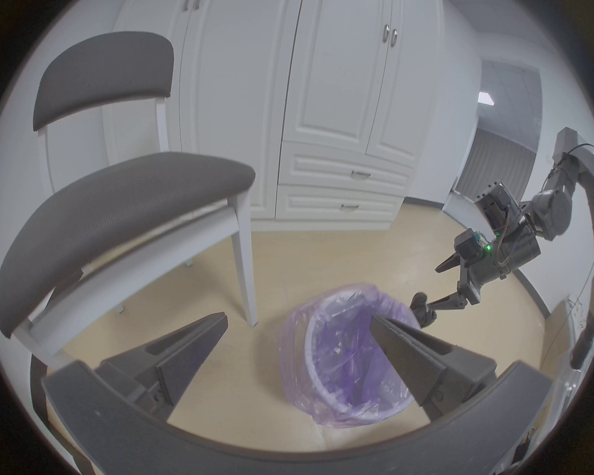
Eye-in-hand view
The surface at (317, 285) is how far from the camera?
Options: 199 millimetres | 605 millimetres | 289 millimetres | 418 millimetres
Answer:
605 millimetres
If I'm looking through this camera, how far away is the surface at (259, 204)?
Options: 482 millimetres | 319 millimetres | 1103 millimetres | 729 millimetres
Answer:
729 millimetres
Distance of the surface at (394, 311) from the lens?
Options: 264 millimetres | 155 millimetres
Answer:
264 millimetres
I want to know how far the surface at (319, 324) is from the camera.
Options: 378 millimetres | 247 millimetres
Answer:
247 millimetres
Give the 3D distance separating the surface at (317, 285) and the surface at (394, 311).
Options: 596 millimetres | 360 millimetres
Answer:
360 millimetres
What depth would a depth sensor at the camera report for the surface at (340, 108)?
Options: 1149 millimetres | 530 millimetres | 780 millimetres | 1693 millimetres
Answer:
530 millimetres
